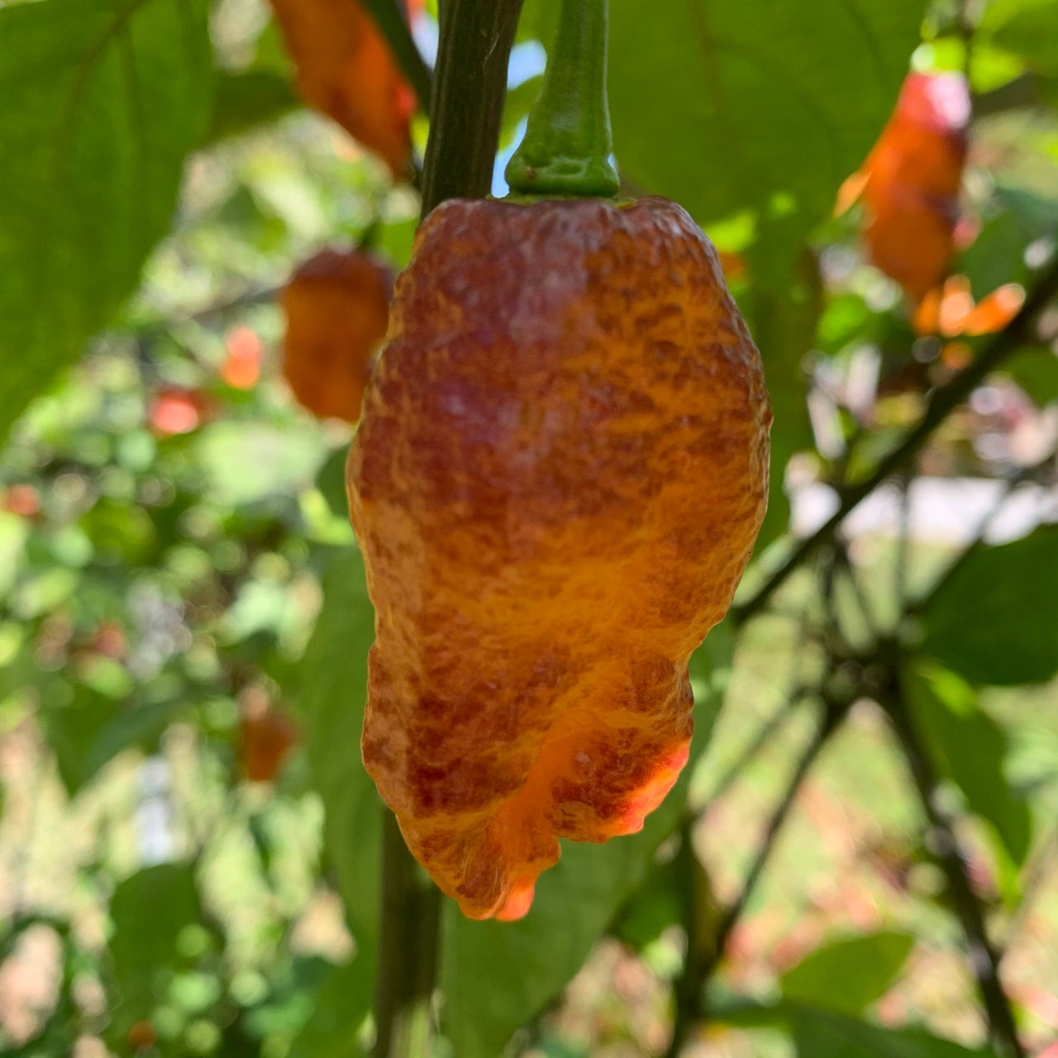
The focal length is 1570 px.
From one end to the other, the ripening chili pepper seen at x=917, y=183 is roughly 4.5 cm.
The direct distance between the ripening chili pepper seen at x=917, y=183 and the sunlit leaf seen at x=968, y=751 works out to 11.6 cm.
